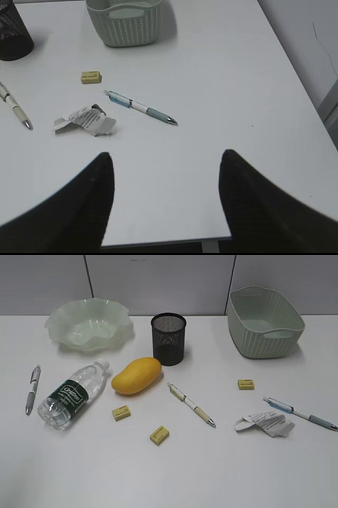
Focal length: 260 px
(1) fingertips—the paper located at (85,120) distance in cm? Just the number.
Solution: 30.3
